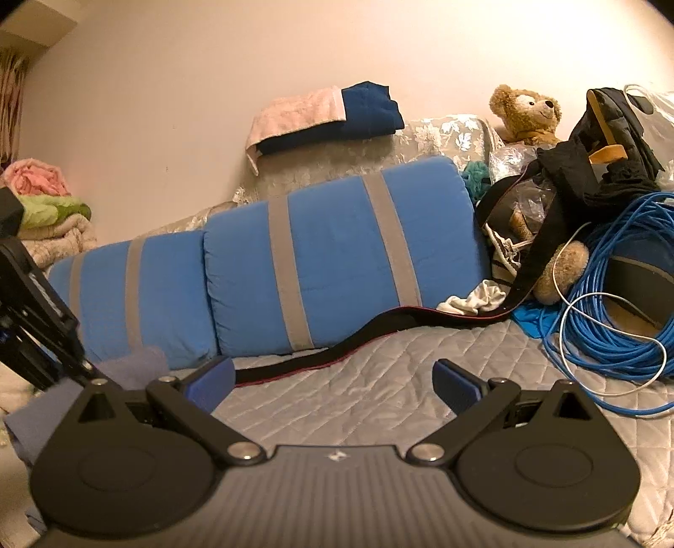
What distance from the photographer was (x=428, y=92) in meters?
0.83

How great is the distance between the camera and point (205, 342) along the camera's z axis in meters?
0.65

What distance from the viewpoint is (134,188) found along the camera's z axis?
3.268ft

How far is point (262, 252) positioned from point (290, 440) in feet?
1.30

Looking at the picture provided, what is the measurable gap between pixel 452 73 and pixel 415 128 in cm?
34.3

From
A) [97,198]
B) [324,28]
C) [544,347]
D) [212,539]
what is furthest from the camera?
[97,198]

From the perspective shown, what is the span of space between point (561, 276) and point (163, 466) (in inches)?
22.38

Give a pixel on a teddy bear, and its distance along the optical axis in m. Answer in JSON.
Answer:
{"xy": [527, 112], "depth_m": 0.709}

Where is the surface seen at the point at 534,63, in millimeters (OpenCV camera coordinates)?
(722, -796, 741)

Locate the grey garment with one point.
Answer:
(131, 367)

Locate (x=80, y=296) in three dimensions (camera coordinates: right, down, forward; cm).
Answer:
(-68.2, 3.3, 63.8)

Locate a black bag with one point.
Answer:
[607,148]

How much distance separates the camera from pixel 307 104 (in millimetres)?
682

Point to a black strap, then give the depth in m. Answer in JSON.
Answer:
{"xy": [379, 333], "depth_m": 0.555}

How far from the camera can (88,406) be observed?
2.45 inches

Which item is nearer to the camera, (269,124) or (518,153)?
(518,153)

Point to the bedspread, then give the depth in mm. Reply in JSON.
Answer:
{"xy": [379, 380], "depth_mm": 448}

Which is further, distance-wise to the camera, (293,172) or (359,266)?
(293,172)

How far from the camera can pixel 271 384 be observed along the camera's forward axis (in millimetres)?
526

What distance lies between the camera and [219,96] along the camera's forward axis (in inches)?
35.34

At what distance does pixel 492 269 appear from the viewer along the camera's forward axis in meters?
0.59

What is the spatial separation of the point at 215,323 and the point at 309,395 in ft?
1.00
